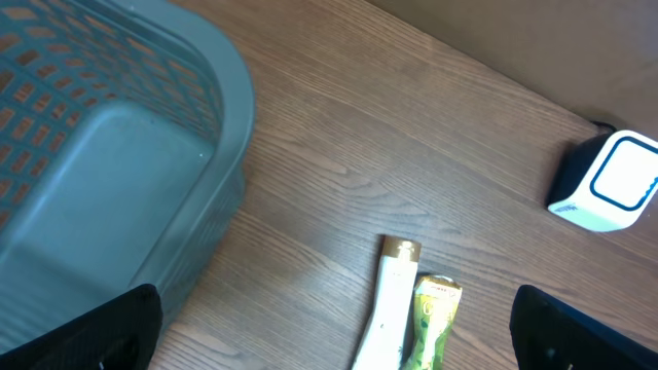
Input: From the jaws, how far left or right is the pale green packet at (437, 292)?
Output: 13.4 centimetres to the right to line up with the pale green packet at (437, 292).
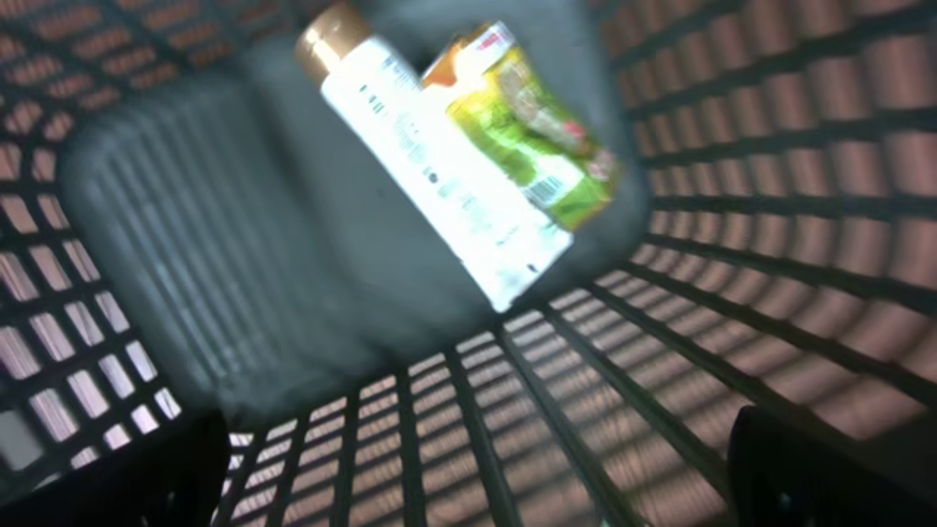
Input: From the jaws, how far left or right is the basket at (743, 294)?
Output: 13.7 centimetres to the right to line up with the basket at (743, 294).
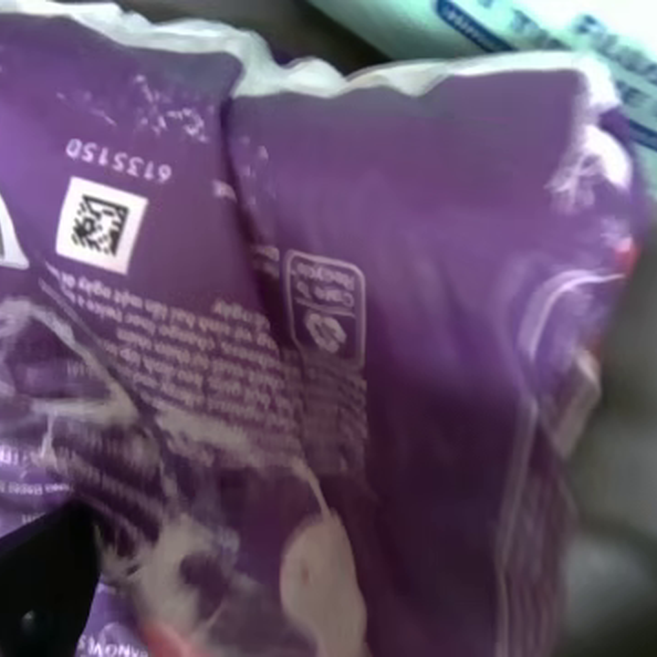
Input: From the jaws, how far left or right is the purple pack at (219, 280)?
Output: 2.4 centimetres to the left to line up with the purple pack at (219, 280).
